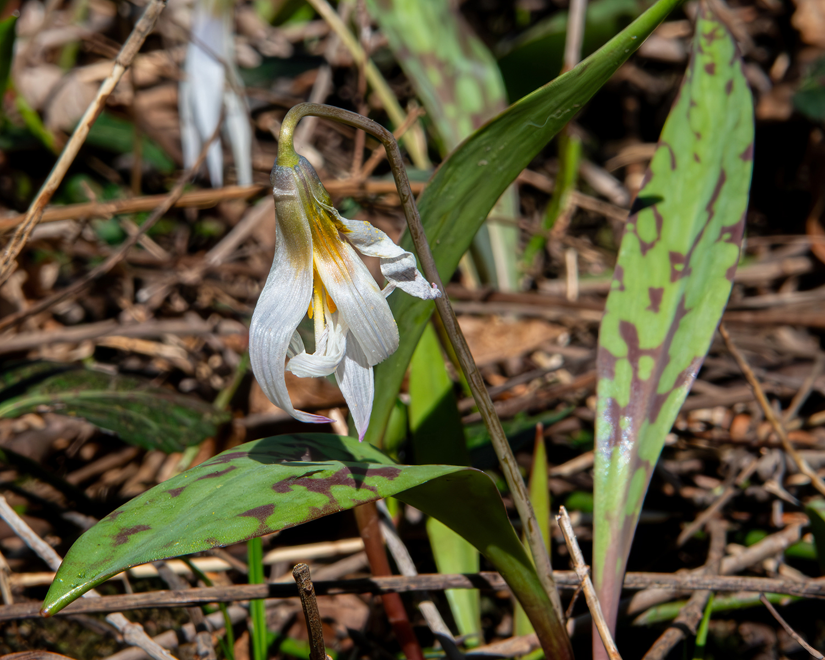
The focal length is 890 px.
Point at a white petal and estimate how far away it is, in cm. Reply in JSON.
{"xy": [282, 313], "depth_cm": 10.9}
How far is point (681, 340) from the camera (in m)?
0.143
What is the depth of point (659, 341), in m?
0.143
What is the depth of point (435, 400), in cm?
15.3
